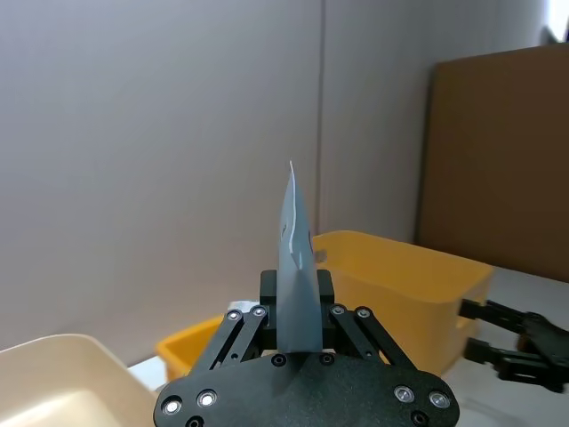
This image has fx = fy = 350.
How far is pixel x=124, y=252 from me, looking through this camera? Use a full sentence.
The camera sees pixel x=124, y=252 at a depth of 17.3in.
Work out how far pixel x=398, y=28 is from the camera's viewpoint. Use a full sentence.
Judging by eye, pixel x=398, y=28 is 31.2in from the camera.
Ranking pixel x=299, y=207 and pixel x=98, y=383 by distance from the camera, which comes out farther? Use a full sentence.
As for pixel x=299, y=207 and pixel x=98, y=383, the farther away is pixel x=98, y=383.
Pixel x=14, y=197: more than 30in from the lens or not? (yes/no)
no
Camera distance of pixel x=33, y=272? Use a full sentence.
The camera's distance to pixel x=33, y=272 comes out to 14.7in.
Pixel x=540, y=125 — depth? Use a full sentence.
Pixel x=540, y=125 has a depth from the camera of 29.6in.
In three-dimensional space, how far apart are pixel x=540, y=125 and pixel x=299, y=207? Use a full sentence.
In the real scene, pixel x=540, y=125 and pixel x=299, y=207 are separated by 33.0in, point to point.
